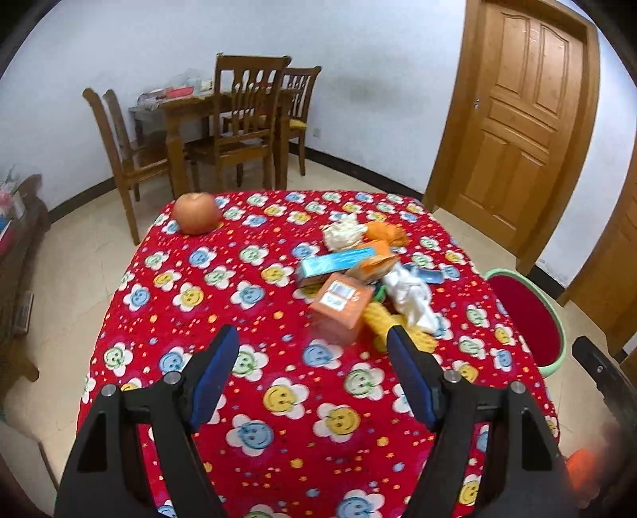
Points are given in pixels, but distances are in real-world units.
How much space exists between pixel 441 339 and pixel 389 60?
74.32 inches

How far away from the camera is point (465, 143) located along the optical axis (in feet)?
4.595

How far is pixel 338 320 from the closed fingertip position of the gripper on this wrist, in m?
0.080

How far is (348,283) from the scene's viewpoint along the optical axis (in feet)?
0.744

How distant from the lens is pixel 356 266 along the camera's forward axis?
22.3 centimetres

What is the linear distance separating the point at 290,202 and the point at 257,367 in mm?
318

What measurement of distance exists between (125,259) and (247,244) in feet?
3.919

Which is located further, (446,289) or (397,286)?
(446,289)

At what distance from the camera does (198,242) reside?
336mm

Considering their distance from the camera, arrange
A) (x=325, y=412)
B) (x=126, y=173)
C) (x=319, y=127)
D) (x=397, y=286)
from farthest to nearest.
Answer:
(x=319, y=127) → (x=126, y=173) → (x=397, y=286) → (x=325, y=412)

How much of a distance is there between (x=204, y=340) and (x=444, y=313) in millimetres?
280

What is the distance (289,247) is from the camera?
34.7cm

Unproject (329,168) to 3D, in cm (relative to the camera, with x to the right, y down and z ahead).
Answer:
(12.4, -85.8, 210.4)

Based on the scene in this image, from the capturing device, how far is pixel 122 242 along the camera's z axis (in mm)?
1152

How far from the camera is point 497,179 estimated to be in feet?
4.392

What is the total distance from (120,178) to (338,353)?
129.9 cm

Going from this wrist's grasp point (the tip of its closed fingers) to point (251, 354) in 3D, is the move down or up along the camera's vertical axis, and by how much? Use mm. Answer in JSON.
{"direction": "down", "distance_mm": 53}

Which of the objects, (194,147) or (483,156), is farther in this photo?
(483,156)

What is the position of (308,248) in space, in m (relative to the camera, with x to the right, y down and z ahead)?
(-0.010, -0.021, 0.349)

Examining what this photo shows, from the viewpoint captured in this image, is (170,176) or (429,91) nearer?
(170,176)

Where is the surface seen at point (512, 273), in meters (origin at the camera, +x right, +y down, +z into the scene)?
(0.420, 0.020, 0.396)

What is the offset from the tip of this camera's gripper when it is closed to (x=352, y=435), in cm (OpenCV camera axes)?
(3.1, 10.9, 3.6)

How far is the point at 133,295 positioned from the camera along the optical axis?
243 millimetres

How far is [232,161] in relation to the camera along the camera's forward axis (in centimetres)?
113.5

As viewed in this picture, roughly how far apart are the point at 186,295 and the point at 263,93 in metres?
1.153

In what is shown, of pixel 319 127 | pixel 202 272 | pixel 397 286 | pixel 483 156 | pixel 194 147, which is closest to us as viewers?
pixel 397 286

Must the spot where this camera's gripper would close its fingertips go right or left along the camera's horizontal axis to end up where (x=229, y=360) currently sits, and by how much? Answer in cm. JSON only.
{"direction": "left", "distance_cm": 3.8}
